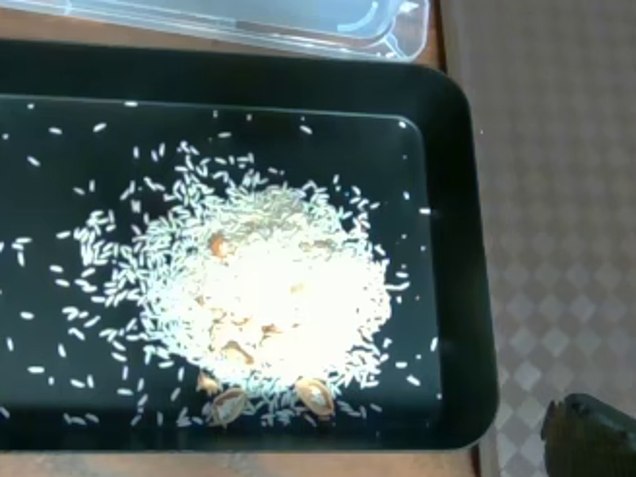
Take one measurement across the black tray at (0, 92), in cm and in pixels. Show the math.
Real size ~ 19.2 cm
Opposite edges: (172, 448), (194, 53)
Size in the image = sqrt((194 - 172)**2 + (448 - 53)**2) = 396 px
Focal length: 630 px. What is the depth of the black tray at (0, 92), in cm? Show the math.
Depth = focal length * real size / size in the image = 630 * 19.2 / 396 = 30.5 cm
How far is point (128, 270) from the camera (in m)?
0.31
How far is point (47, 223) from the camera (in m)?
0.32
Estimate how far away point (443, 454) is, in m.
0.30
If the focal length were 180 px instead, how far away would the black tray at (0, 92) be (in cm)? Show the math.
Depth = focal length * real size / size in the image = 180 * 19.2 / 396 = 8.7 cm
